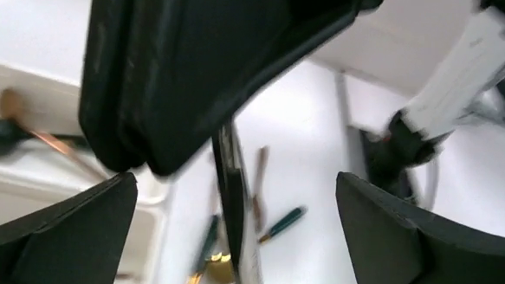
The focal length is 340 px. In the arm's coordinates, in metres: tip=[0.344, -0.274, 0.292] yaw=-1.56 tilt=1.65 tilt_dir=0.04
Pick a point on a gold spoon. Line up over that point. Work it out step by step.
Gold spoon: pixel (12, 102)
Going straight down, the gripper lands at: (233, 179)
Error right in the picture ≈ -0.212 m
Error up in the picture ≈ 0.216 m
Picture right, in the arm's axes = (cos(yaw), sin(yaw)) = (cos(-1.56), sin(-1.56)) = (0.011, -1.000)
Picture up, in the arm's axes = (-sin(yaw), cos(yaw)) = (1.000, 0.011)
Move = error right × picture right + error up × picture up = -0.212 × (0.011, -1.000) + 0.216 × (1.000, 0.011) = (0.214, 0.214) m
Goal = tip + move = (0.344, -0.274) + (0.214, 0.214) = (0.558, -0.060) m
Distance to move = √(0.214² + 0.214²) = 0.303 m
Lined up to begin with (within 0.02 m)? 0.303 ≥ 0.02, so no
